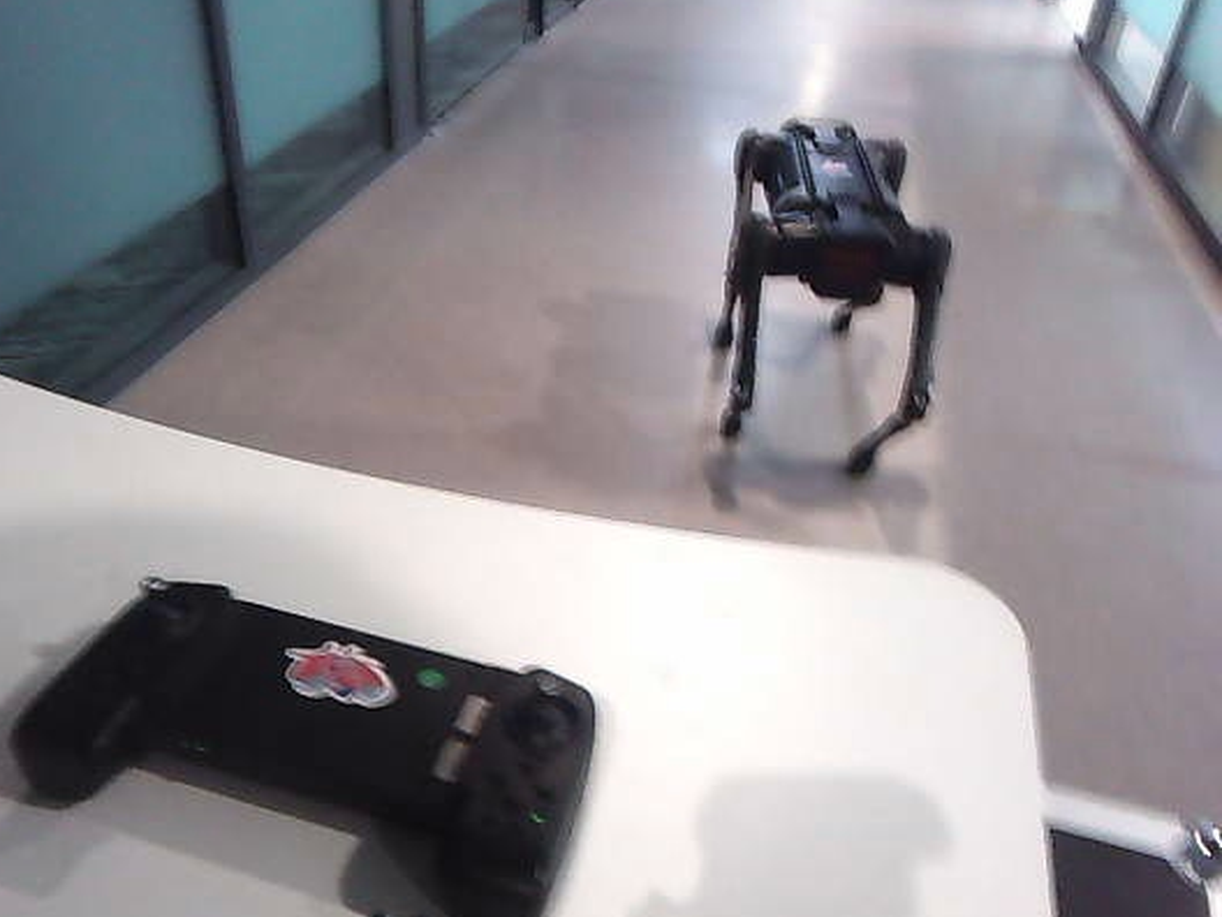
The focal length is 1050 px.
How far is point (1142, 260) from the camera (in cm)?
265.7
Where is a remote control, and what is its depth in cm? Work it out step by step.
Position in the image: (322, 721)
Opposite edges: (70, 663), (575, 824)
Apparent size = sqrt((575 - 70)^2 + (824 - 663)^2) = 530 px
Physical size ≈ 20.8 cm
Depth = focal length * physical size / apparent size = 1050 * 20.8 / 530 = 41.2 cm
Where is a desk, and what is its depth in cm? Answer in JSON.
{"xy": [783, 737], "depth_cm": 45.3}
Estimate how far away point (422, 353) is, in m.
2.20
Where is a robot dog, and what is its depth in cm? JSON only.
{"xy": [829, 258], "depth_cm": 161.9}
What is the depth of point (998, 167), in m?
3.20
